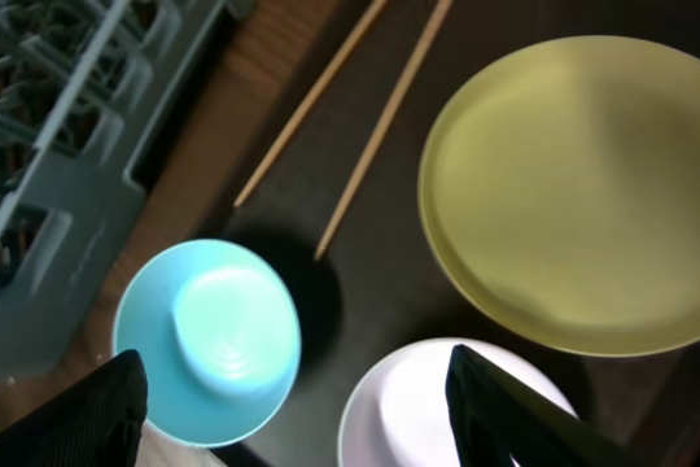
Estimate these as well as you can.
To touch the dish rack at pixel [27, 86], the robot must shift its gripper 0.22 m left, 0.04 m up and 0.29 m forward.
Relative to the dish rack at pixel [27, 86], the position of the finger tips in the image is lower.
